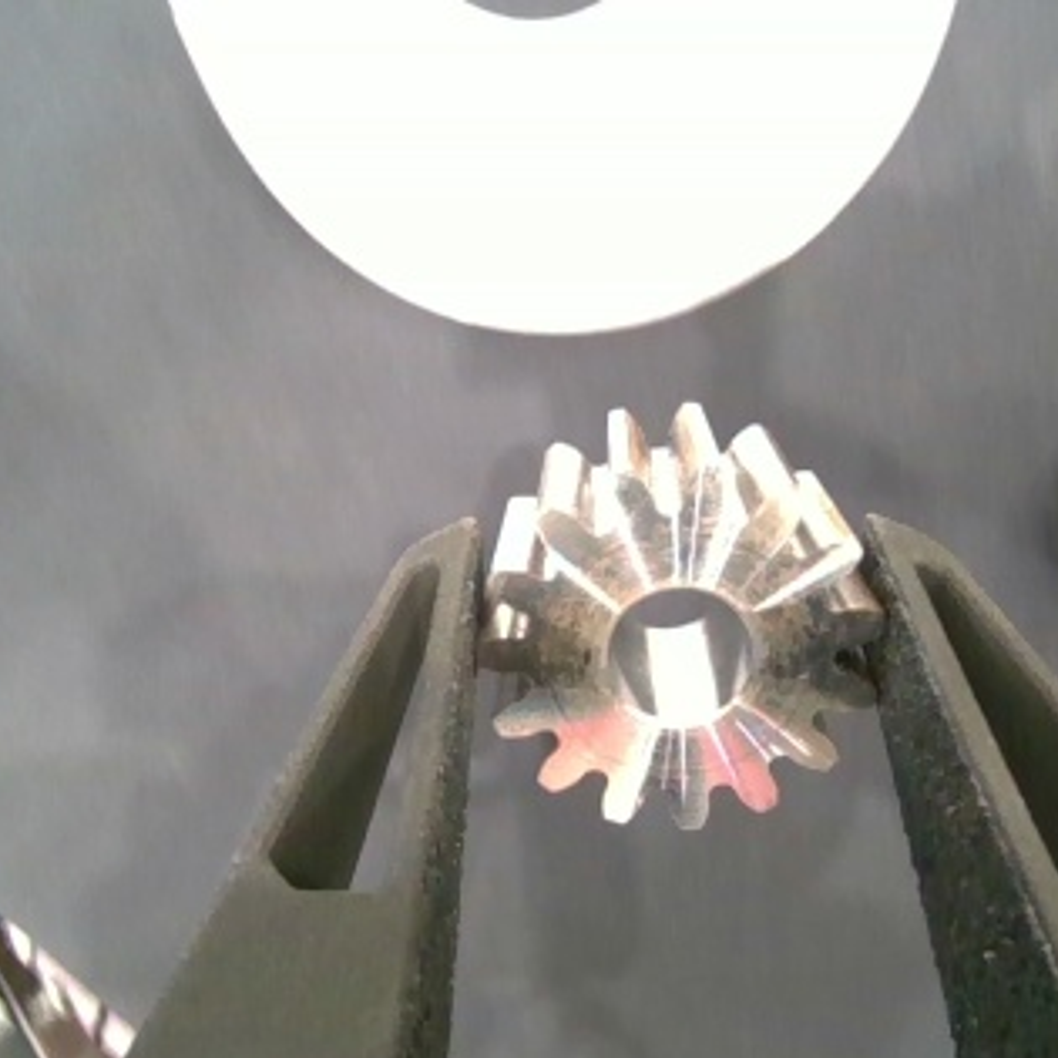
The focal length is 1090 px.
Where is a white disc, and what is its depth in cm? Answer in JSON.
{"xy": [562, 169], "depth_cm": 19.3}
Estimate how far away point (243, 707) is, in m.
0.24
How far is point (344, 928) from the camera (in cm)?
7.2
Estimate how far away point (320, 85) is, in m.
0.19
